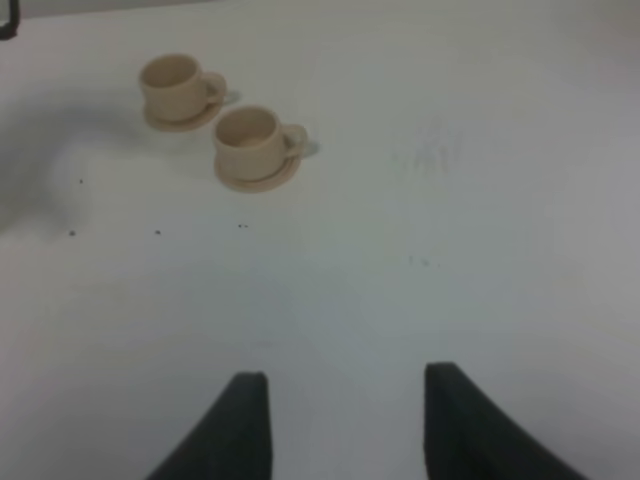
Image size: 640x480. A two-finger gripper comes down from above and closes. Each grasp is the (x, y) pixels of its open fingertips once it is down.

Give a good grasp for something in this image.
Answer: [[206, 142], [300, 160]]

